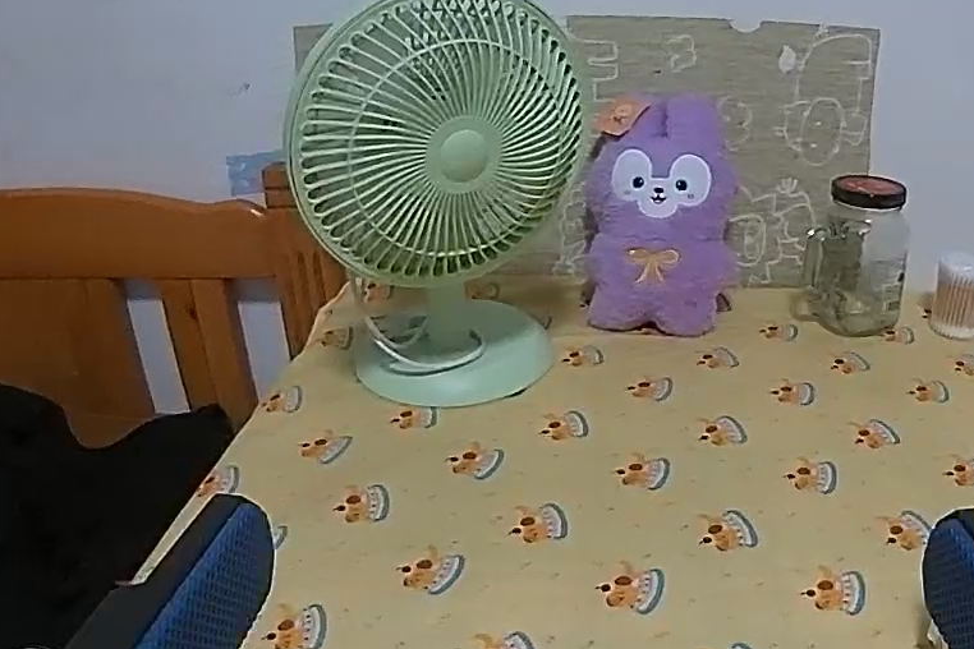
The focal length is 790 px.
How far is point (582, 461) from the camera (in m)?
0.547
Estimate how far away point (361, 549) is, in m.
0.451
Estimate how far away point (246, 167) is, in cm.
79.9
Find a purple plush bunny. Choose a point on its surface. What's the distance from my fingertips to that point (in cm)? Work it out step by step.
Where the fingertips would meet: pixel (591, 483), depth ≈ 13.1 cm
Purple plush bunny: pixel (658, 194), depth ≈ 71.3 cm
Ahead = object depth - fingertip depth = 71.3 - 13.1 = 58.2 cm
Right of the fingertips ≈ 6.0 cm
Down from the fingertips ≈ -11.1 cm
Straight-line distance = √(ahead² + right² + down²) = √(58.2² + 6.0² + (-11.1)²) = 59.6 cm
